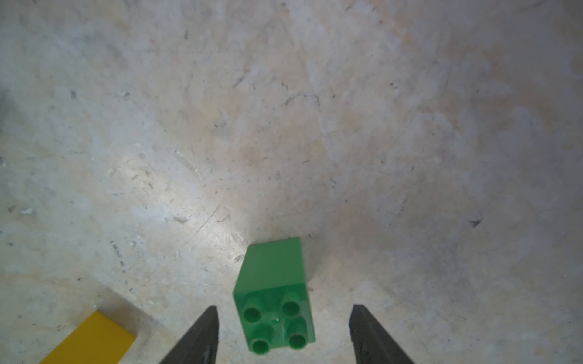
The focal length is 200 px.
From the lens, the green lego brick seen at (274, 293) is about 8.5 cm away.
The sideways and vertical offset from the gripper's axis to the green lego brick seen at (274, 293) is 0.6 cm to the left and 1.5 cm up.
